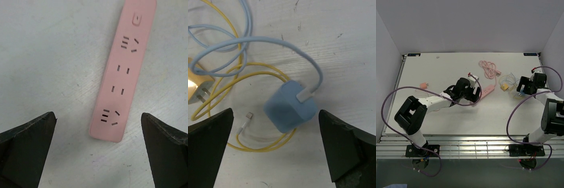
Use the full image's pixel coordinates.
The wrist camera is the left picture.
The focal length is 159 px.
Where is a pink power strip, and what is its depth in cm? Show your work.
Location: (124, 69)
Edge pixels: (106, 64), (139, 72)
Span in pixels = sqrt((139 - 106)**2 + (72 - 64)**2) = 34 px
True span ~ 4.4 cm
Distance from the camera = focal length * true span / span in pixels = 159 * 4.4 / 34 = 20.6 cm
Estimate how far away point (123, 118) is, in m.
0.203
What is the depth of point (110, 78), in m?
0.204
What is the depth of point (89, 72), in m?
0.226
